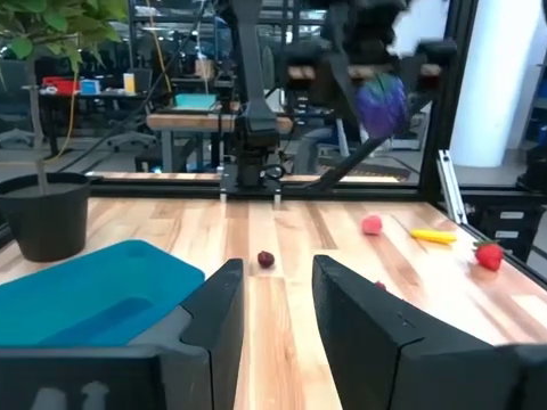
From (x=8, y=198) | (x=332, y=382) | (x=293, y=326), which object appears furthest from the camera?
(x=8, y=198)

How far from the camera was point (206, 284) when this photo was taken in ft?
0.280

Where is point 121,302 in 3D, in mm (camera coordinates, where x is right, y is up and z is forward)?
(-170, -109, 397)

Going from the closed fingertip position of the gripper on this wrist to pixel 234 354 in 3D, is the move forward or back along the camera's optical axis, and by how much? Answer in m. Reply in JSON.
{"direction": "back", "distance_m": 0.029}

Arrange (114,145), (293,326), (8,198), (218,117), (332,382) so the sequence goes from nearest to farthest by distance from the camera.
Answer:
(332,382)
(293,326)
(8,198)
(218,117)
(114,145)

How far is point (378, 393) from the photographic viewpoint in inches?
2.62

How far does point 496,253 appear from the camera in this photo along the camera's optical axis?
1.745 ft

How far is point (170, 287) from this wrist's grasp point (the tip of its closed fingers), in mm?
303

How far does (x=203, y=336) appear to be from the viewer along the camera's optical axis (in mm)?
60

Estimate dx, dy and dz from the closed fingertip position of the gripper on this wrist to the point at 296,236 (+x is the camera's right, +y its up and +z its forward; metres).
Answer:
(0.036, -0.031, 0.499)

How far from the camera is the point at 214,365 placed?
59mm

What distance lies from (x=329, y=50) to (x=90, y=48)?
0.294m

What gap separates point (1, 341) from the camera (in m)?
0.302

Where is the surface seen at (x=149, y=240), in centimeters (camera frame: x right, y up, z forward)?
(-19.3, -5.6, 56.0)

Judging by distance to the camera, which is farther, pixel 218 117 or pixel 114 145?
pixel 114 145

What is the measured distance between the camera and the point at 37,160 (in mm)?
477

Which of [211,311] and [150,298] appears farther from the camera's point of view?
[150,298]

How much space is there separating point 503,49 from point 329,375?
484.7 cm

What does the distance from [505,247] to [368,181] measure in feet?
1.057

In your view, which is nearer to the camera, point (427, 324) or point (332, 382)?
point (427, 324)

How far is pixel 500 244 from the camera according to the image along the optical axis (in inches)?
32.94

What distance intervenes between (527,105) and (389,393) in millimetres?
6052

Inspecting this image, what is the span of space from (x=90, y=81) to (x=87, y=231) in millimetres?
3855

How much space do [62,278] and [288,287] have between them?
0.841ft

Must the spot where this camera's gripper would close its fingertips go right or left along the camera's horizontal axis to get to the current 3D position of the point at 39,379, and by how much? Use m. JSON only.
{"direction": "left", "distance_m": 0.023}

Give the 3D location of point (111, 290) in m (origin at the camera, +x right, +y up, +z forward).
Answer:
(-0.177, -0.094, 0.386)

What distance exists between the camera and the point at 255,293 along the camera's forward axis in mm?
445
